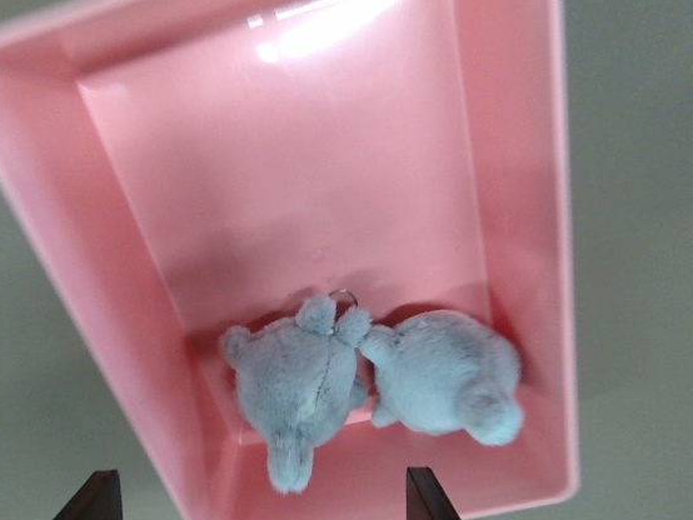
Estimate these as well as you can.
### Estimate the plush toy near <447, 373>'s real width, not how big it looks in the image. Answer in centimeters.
8.8

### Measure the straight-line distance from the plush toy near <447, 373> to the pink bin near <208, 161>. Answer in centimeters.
19.6

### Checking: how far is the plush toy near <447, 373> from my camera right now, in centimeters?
29.1

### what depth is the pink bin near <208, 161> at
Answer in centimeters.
30.2

